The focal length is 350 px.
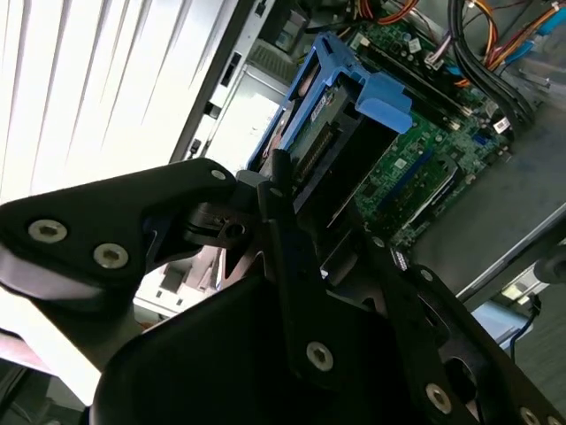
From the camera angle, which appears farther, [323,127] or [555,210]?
[555,210]

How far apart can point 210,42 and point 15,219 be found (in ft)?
1.30

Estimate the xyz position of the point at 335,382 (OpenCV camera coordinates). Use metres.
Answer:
(0.010, 0.031, 0.064)

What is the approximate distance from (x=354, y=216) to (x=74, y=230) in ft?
0.32

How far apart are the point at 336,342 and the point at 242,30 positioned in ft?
0.78

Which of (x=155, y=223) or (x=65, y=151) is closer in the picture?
(x=155, y=223)

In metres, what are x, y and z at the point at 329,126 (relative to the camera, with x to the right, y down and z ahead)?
(0.017, -0.031, 0.129)

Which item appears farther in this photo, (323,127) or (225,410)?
(323,127)

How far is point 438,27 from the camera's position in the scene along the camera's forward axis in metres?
0.38

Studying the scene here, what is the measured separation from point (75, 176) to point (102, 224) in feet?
1.68

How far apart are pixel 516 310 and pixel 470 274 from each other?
330 mm

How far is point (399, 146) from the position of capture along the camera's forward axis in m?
0.45

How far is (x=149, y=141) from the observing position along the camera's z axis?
47.5 cm

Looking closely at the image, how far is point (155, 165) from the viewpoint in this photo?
492 mm

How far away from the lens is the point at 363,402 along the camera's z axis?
0.07 metres

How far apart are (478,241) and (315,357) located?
408 mm

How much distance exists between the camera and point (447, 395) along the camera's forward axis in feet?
0.23

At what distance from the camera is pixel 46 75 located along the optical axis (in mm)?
431

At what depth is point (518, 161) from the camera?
0.42 meters

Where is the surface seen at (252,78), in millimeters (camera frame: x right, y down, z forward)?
(-24, -104, 275)

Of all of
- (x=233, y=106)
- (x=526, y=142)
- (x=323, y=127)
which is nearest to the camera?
(x=323, y=127)

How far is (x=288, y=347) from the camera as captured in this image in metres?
0.07

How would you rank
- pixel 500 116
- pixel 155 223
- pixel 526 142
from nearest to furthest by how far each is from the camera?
pixel 155 223 < pixel 500 116 < pixel 526 142
